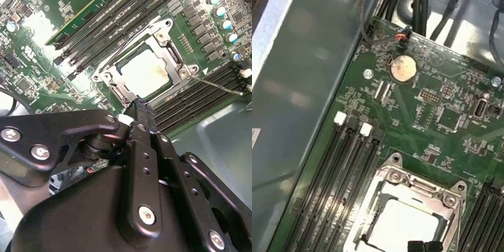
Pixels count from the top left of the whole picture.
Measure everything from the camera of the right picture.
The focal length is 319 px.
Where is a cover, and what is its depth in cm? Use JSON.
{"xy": [421, 192], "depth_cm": 24.4}
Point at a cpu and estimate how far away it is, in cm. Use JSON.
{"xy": [397, 229], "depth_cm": 24.1}
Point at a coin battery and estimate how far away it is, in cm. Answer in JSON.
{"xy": [404, 67], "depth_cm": 24.2}
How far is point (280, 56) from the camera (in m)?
0.117
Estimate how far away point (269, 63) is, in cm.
10.3
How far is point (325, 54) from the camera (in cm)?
18.4
